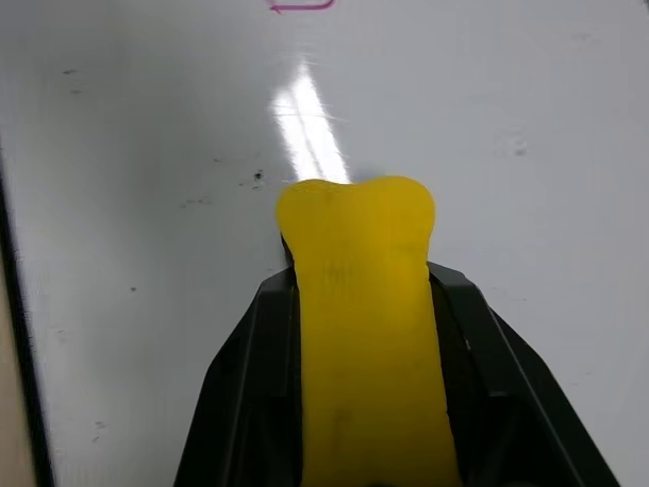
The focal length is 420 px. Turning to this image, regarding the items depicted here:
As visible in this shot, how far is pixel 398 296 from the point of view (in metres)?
0.08

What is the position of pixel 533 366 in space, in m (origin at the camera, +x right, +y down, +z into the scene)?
(0.033, 0.020, 0.067)

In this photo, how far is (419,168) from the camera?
0.380ft

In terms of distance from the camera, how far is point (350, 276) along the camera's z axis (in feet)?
0.27

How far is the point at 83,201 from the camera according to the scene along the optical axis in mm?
101

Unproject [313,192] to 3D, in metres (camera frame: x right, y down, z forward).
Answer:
(-0.002, -0.011, 0.088)

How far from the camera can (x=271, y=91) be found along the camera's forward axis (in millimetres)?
115

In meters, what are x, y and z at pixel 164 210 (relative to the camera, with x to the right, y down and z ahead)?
(-0.040, -0.008, 0.104)

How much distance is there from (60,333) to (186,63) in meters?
0.08

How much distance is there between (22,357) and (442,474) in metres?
0.09

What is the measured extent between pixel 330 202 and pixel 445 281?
0.092 ft

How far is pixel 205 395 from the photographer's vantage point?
6.3 centimetres

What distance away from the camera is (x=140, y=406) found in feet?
0.30

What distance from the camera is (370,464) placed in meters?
0.07

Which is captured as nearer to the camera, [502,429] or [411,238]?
[502,429]

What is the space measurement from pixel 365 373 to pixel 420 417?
0.039ft

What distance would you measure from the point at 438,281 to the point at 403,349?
1.7 centimetres

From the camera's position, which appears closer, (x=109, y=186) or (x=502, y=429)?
(x=502, y=429)

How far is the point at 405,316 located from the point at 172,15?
0.10 metres

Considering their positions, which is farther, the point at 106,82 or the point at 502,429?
the point at 106,82

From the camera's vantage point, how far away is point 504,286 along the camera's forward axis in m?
0.11
